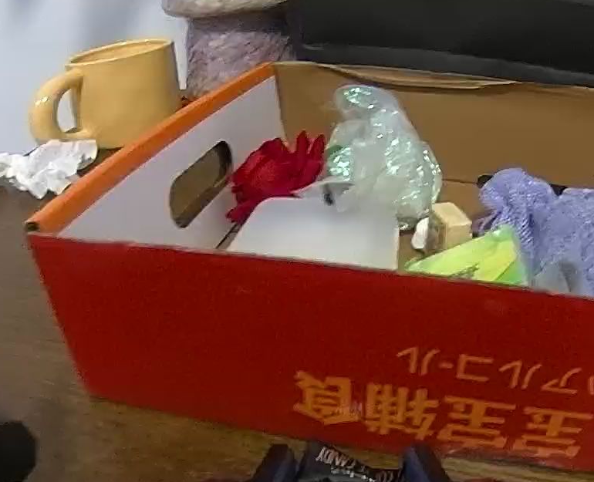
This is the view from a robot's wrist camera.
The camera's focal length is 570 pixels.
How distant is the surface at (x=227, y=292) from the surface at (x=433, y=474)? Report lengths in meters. Looks like 0.070 m.
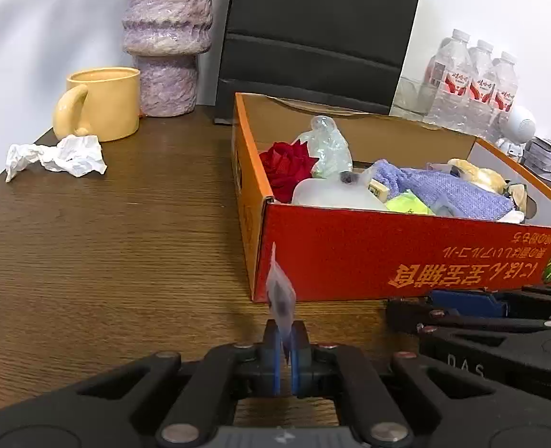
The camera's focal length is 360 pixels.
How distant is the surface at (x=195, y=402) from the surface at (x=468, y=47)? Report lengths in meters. Looks like 0.735 m.
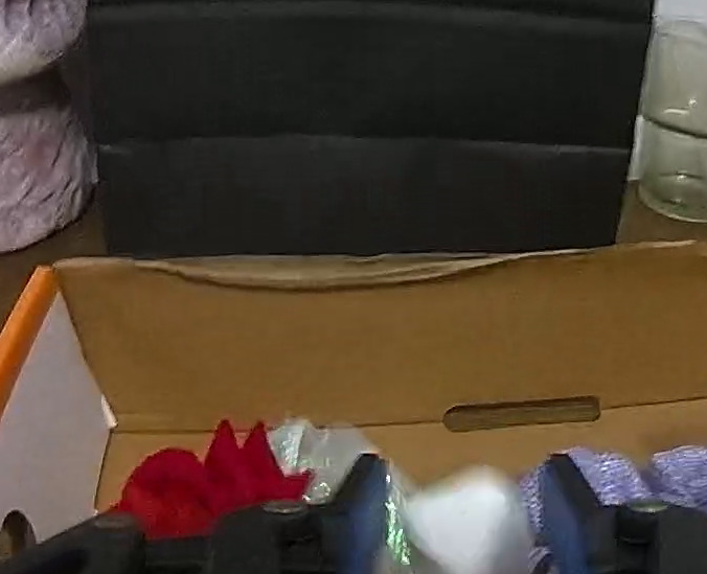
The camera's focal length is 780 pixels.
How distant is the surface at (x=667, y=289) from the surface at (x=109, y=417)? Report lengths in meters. Looks like 0.206 m.
